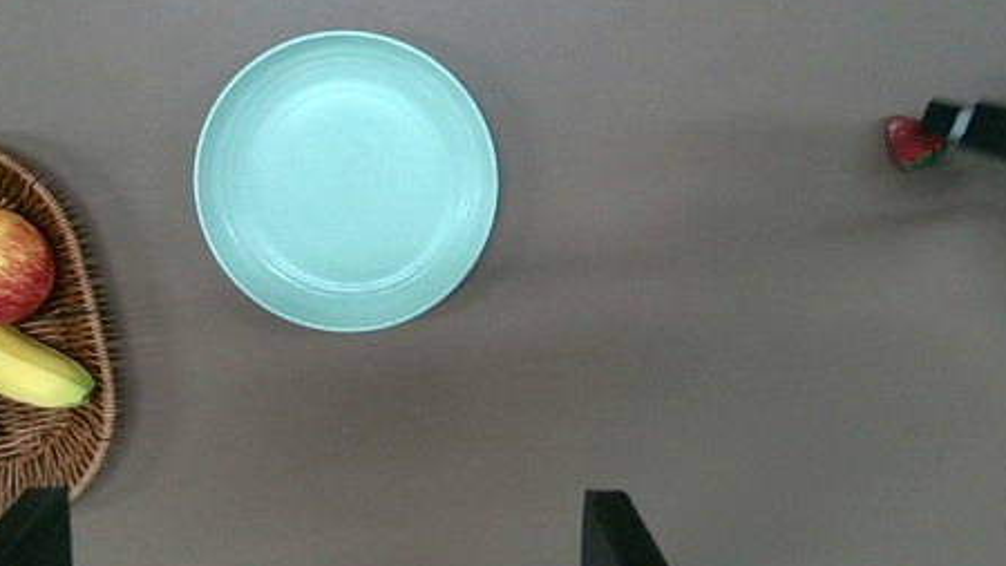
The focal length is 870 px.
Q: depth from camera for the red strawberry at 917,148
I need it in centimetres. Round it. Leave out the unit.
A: 54
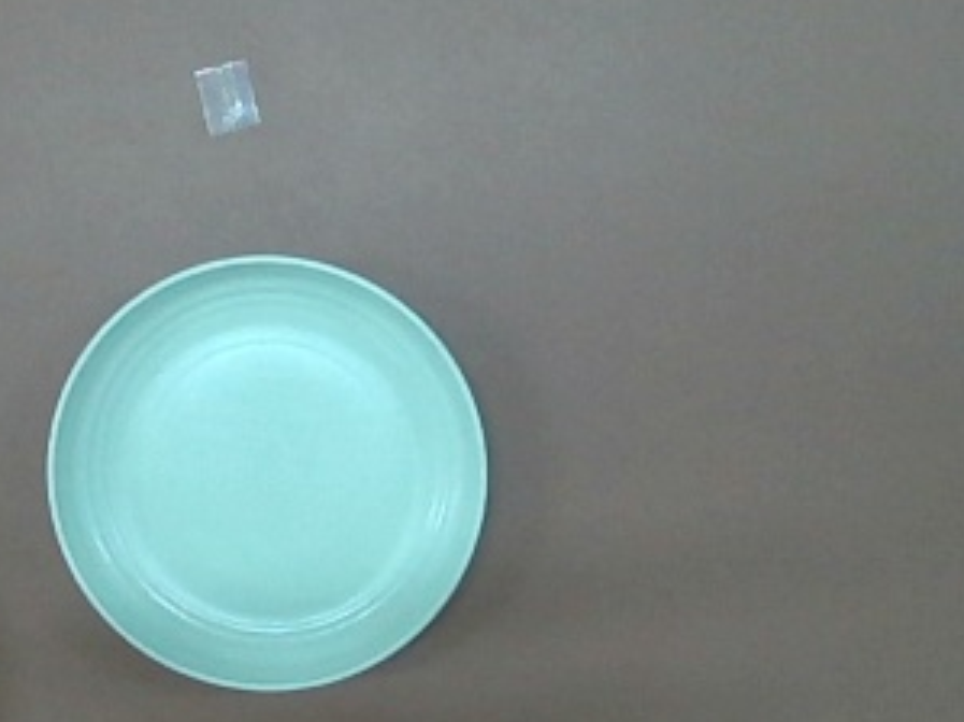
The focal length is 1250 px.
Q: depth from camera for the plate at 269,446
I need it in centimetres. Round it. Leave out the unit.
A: 58
